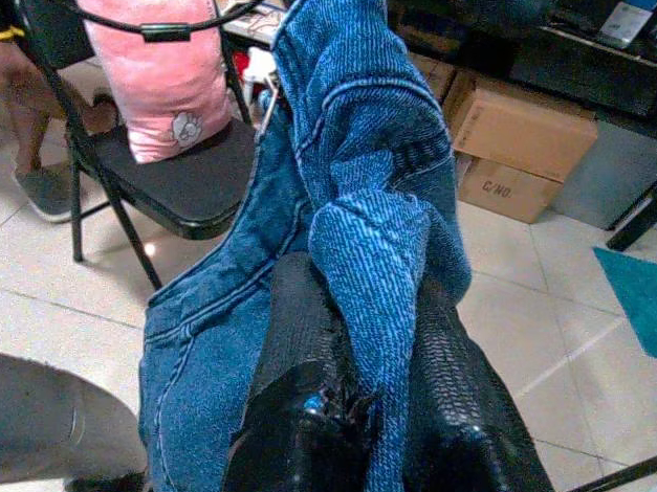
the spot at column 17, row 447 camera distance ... 297 millimeters
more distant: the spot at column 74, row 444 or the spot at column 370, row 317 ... the spot at column 74, row 444
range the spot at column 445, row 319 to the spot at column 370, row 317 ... 15 millimeters
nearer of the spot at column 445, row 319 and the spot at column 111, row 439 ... the spot at column 445, row 319
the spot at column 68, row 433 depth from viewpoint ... 337 millimeters
